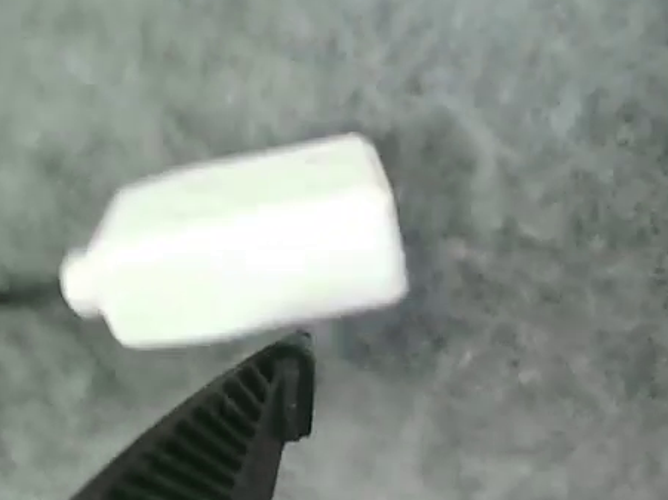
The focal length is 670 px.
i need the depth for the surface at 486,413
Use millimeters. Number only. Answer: 145
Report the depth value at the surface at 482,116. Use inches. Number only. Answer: 5.1
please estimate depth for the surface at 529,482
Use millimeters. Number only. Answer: 149
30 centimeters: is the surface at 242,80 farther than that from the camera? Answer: no
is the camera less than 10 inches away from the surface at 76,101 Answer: yes
